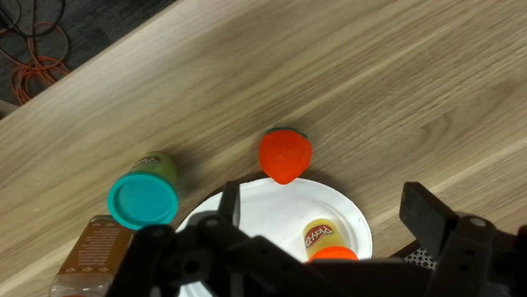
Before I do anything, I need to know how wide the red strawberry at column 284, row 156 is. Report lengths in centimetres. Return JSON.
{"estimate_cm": 4.5}
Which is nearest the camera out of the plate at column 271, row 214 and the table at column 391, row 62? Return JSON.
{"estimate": "table"}
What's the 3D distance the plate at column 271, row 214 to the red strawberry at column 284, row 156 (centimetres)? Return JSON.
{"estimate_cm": 9.5}
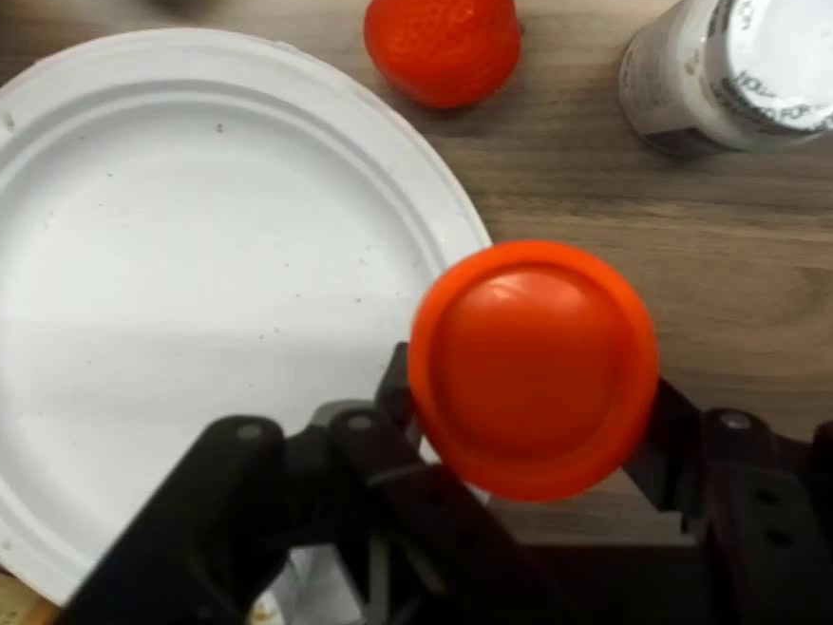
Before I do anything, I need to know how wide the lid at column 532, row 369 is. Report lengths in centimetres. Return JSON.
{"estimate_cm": 5.3}
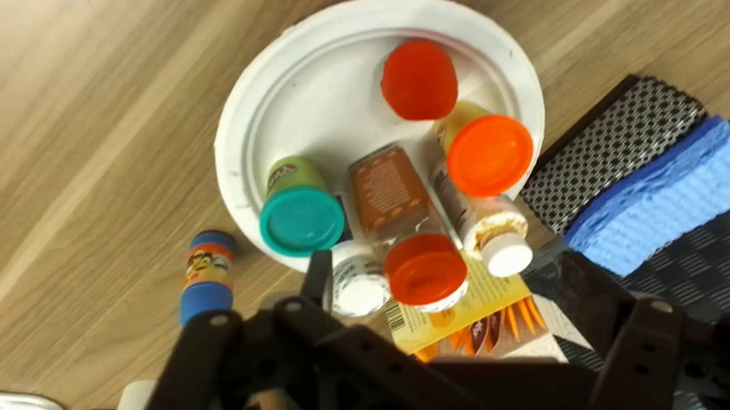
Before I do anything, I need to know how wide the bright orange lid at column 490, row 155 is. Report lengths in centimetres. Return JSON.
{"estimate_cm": 4.9}
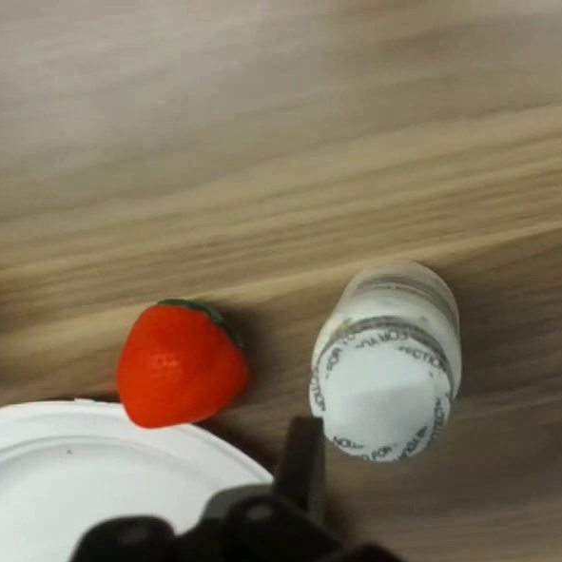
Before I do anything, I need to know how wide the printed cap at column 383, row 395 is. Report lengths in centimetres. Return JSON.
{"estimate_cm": 3.9}
